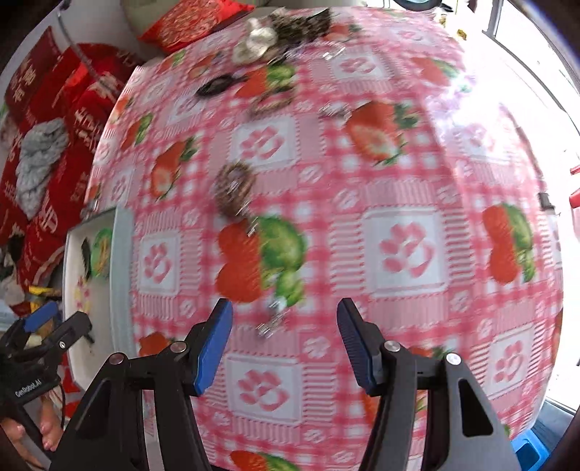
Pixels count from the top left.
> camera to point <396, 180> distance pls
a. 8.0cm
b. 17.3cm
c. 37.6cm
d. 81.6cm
b.
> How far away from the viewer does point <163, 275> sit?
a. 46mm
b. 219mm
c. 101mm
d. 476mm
b.
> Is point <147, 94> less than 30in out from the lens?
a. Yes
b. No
a.
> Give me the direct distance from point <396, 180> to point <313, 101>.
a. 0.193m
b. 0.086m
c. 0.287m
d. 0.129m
d.
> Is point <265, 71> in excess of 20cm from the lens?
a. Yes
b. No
a.
